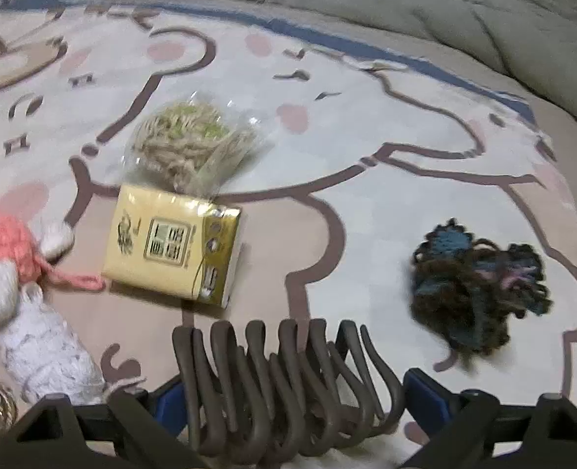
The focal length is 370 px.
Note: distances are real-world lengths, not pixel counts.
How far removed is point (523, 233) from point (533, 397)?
0.151 metres

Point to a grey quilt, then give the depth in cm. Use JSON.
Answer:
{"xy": [447, 1], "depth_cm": 49.4}

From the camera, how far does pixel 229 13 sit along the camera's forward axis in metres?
0.438

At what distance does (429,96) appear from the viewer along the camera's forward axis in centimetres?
37.8

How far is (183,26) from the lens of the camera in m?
0.374

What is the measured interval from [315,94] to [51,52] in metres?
0.314

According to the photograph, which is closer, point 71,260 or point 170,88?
point 71,260

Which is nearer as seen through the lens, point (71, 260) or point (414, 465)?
point (414, 465)

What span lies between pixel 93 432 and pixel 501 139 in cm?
44.3

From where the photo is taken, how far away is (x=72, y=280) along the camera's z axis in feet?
0.614

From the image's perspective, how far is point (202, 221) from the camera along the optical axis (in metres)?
0.188

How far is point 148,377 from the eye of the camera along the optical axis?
169mm

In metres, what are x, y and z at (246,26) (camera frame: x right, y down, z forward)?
(-0.051, -0.251, 0.389)

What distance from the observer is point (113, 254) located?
18.4cm

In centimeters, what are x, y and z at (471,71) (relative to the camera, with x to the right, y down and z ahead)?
(28.6, -27.3, 50.0)

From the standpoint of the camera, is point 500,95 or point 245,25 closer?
point 245,25

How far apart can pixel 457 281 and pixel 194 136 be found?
185mm

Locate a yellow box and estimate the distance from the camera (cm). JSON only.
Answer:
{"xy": [174, 247], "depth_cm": 18.5}

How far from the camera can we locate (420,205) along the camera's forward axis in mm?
280
